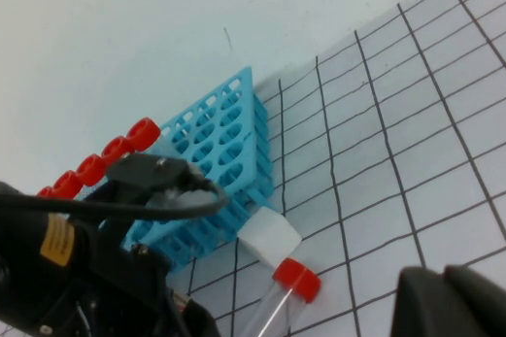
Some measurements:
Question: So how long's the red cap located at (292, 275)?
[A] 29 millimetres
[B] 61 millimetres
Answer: [A] 29 millimetres

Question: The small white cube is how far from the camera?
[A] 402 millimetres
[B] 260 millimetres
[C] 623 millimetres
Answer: [A] 402 millimetres

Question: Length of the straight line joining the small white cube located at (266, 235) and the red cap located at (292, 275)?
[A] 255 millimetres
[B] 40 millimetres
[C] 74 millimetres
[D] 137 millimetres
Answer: [B] 40 millimetres

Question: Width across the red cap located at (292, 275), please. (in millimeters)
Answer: 17 millimetres.

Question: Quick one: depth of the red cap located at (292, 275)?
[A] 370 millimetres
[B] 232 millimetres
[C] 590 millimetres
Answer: [A] 370 millimetres

